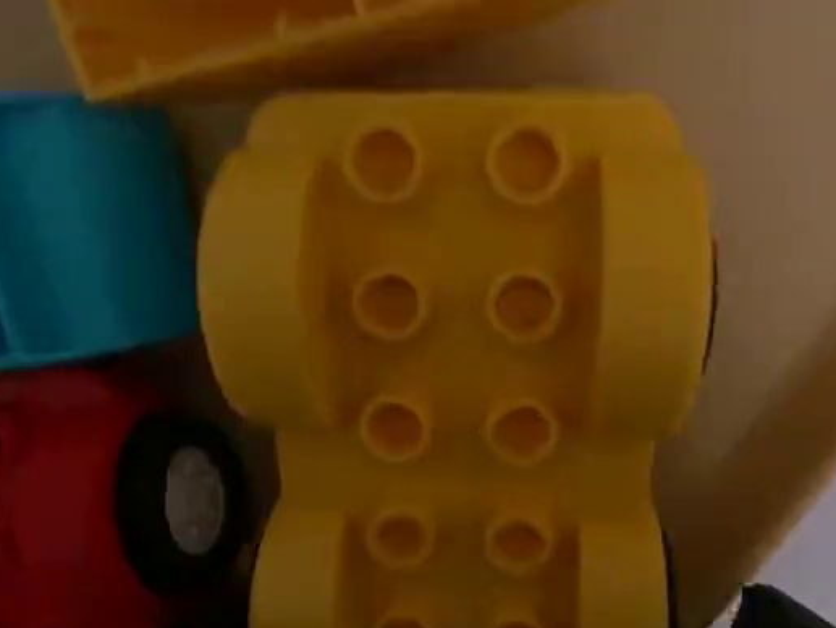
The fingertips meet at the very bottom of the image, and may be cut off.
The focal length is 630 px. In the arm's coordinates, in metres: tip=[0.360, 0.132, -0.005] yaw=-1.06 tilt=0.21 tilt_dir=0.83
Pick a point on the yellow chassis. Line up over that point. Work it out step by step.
Yellow chassis: pixel (463, 471)
Spot straight below the gripper: (497, 624)
Offset right in the picture ~ -0.004 m
Offset up in the picture ~ 0.028 m
Picture right, in the arm's axes = (cos(yaw), sin(yaw)) = (cos(-1.06), sin(-1.06)) = (0.489, -0.872)
Picture up, in the arm's axes = (-sin(yaw), cos(yaw)) = (0.872, 0.489)
Move = offset right * picture right + offset up * picture up = -0.004 * (0.489, -0.872) + 0.028 * (0.872, 0.489) = (0.022, 0.017) m
Goal = tip + move = (0.360, 0.132) + (0.022, 0.017) = (0.382, 0.149) m
Distance to move = sqrt(0.022**2 + 0.017**2) = 0.028 m
Lined up before moving (within 0.02 m)? 0.028 >= 0.02, so no
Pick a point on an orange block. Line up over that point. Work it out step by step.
Orange block: pixel (287, 34)
Spot straight below the gripper: (497, 624)
Offset right in the picture ~ -0.022 m
Offset up in the picture ~ 0.079 m
Picture right, in the arm's axes = (cos(yaw), sin(yaw)) = (cos(-1.06), sin(-1.06)) = (0.489, -0.872)
Picture up, in the arm's axes = (-sin(yaw), cos(yaw)) = (0.872, 0.489)
Move = offset right * picture right + offset up * picture up = -0.022 * (0.489, -0.872) + 0.079 * (0.872, 0.489) = (0.058, 0.058) m
Goal = tip + move = (0.360, 0.132) + (0.058, 0.058) = (0.418, 0.190) m
Distance to move = sqrt(0.058**2 + 0.058**2) = 0.082 m
Lined up before moving (within 0.02 m)? 0.082 >= 0.02, so no
